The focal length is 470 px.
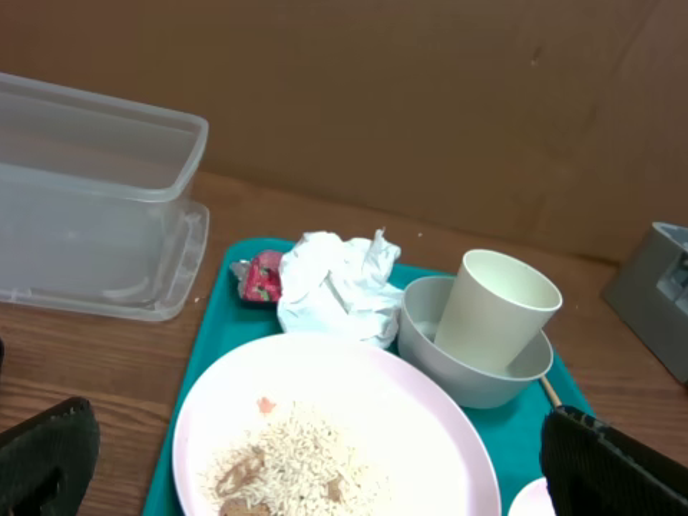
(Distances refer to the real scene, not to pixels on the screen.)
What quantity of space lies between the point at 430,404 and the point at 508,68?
40.8cm

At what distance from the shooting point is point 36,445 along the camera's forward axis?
0.07 metres

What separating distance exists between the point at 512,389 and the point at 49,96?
450 millimetres

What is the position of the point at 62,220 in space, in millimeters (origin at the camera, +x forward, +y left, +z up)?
(290, 181, 24)

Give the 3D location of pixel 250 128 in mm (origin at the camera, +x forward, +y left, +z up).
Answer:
(571, 117, 160)

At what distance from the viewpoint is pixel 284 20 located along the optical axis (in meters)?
0.51

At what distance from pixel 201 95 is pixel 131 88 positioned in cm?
8.4

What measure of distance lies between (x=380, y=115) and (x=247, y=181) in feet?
0.62

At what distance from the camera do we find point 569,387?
39.1 cm

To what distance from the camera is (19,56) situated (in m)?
0.52

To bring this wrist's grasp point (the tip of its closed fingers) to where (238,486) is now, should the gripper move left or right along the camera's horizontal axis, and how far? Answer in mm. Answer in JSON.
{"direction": "left", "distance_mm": 50}

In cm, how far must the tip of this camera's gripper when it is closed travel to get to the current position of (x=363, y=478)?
19.6

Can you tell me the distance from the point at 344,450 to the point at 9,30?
0.58 meters

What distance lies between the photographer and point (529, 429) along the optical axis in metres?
0.35

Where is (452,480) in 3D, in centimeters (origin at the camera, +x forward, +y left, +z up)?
(28.5, -6.6, -13.6)

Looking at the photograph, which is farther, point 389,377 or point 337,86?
point 337,86

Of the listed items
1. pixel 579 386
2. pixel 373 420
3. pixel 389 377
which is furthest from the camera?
pixel 579 386

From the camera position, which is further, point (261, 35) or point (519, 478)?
point (261, 35)

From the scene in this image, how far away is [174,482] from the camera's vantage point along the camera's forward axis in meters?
0.24

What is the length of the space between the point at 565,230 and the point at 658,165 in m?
0.14

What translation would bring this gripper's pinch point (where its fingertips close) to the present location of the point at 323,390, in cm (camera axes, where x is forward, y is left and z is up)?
(22.3, 0.9, -5.7)

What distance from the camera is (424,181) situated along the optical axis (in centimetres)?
61.4

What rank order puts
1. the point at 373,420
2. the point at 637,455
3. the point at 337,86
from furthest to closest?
1. the point at 337,86
2. the point at 373,420
3. the point at 637,455

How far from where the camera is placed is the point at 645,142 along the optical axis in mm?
597

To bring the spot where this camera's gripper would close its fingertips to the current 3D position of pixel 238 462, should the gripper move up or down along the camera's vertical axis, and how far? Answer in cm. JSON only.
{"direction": "down", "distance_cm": 7.8}

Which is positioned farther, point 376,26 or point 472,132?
point 472,132

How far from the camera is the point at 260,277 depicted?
37.0 centimetres
